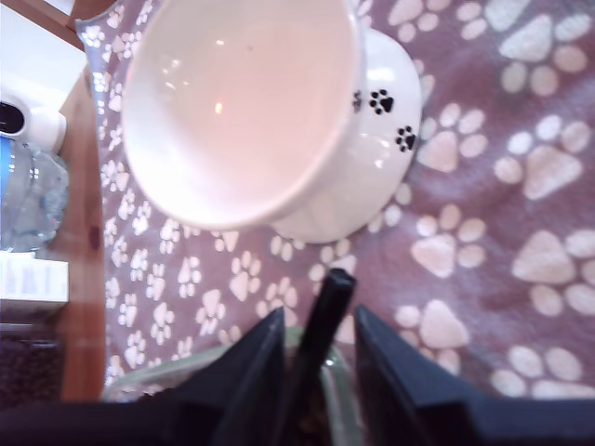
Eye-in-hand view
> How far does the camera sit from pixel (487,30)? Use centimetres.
18.2
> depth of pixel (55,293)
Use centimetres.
50.1
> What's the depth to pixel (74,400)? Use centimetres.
44.1
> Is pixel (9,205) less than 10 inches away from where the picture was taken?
no
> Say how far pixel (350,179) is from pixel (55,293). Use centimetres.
45.2
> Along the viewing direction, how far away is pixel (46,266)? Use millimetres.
506
